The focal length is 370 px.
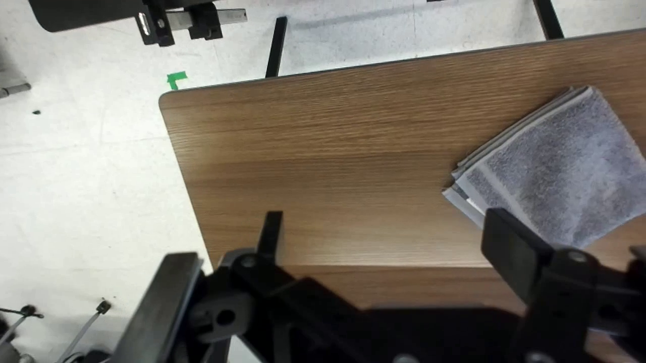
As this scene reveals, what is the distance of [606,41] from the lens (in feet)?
1.23

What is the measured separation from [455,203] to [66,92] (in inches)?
59.03

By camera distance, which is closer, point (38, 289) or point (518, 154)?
point (518, 154)

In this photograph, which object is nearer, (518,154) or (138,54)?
(518,154)

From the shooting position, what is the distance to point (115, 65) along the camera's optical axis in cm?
129.7

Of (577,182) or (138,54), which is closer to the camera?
(577,182)

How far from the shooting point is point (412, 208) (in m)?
0.50

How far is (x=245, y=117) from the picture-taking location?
1.618 feet

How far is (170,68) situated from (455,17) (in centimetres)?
92.4

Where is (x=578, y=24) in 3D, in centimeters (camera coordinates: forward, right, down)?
(98.3, 67.4, -42.0)

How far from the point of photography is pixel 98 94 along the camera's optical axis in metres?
1.36

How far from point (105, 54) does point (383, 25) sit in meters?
0.95

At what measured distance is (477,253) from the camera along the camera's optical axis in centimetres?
51.3

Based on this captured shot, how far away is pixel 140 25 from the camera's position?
0.35 metres

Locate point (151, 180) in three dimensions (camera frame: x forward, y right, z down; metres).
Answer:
(1.499, -0.698, -0.009)

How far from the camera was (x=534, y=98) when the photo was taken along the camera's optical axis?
412mm

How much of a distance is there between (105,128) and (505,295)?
1.46m

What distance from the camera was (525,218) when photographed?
453 millimetres

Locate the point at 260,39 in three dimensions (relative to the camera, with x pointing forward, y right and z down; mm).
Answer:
(1161, -201, -452)

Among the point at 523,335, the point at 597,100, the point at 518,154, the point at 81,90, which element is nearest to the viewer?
the point at 523,335

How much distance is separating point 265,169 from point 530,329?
463 millimetres

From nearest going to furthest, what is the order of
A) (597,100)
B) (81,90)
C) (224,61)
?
(597,100) < (224,61) < (81,90)

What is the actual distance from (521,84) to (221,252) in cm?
48.7
